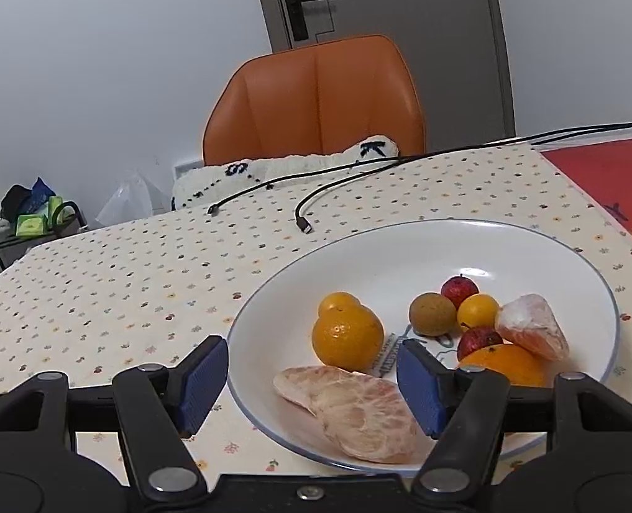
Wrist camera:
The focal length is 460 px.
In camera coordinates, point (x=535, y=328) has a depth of 0.173m.
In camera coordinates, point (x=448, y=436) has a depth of 0.070m.
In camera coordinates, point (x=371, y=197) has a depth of 0.493m.
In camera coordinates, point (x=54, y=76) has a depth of 1.619m.
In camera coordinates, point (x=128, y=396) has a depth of 0.081m.
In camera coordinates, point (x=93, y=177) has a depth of 1.825m.
